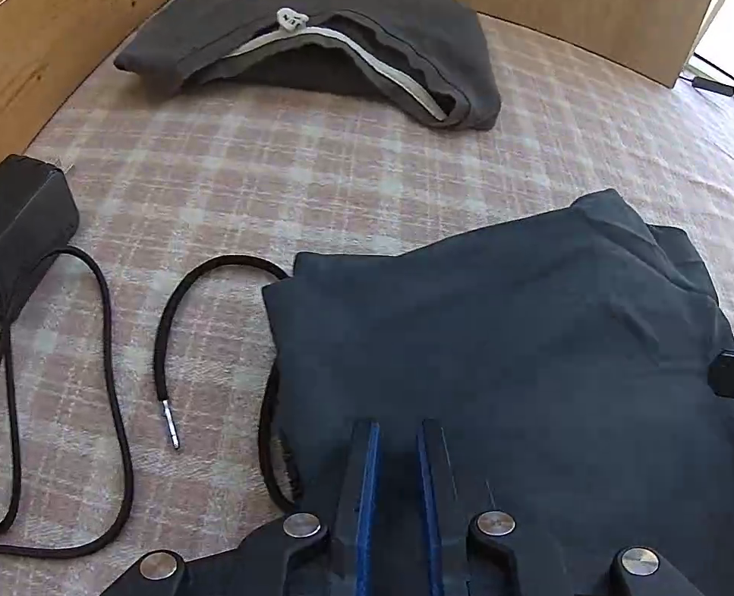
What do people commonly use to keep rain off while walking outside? An umbrella
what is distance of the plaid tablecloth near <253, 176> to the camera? ~0.237 meters
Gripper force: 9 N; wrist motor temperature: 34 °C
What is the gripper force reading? The gripper force reading is 9 N.
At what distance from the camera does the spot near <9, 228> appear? ~0.151 meters
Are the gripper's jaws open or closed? The gripper's jaws are open, with a gap between them.
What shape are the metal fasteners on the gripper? The metal fasteners are round.
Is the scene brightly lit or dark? The scene is brightly lit.
